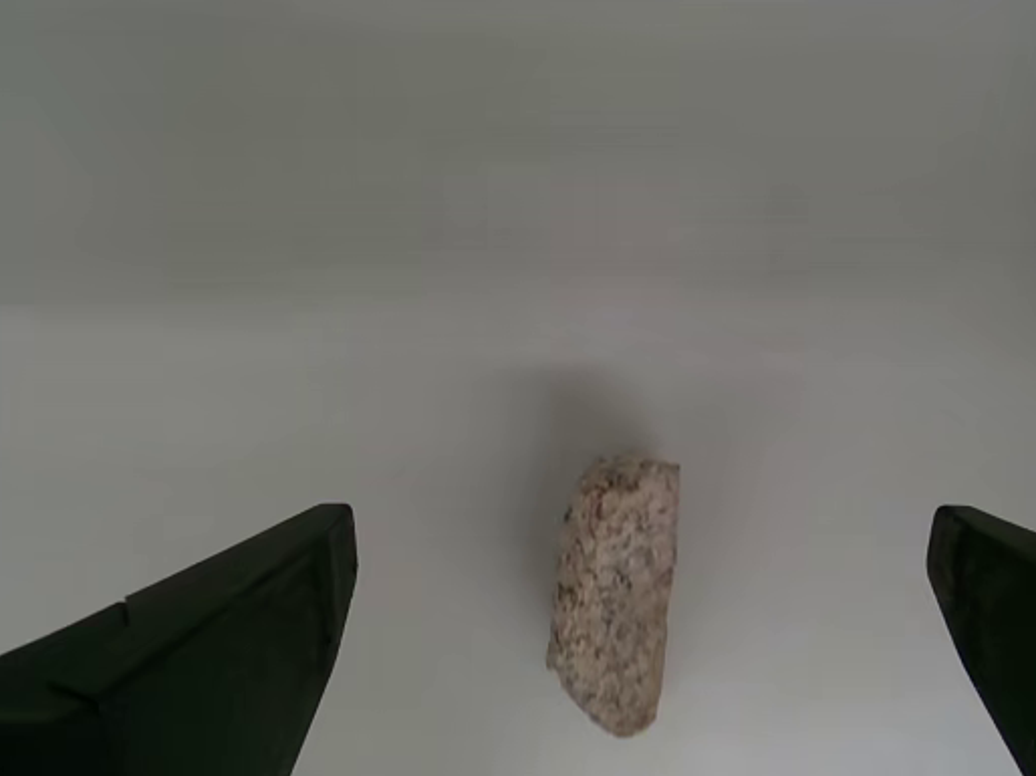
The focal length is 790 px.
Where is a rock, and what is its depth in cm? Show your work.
Pixel: (615, 589)
Edge pixels: (598, 724), (628, 455)
Size in the image = sqrt((628 - 598)**2 + (724 - 455)**2) = 271 px
True size ~ 6.0 cm
Distance = focal length * true size / size in the image = 790 * 6.0 / 271 = 17.5 cm
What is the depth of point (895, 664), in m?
0.209
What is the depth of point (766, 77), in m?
0.198
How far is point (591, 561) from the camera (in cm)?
16.2
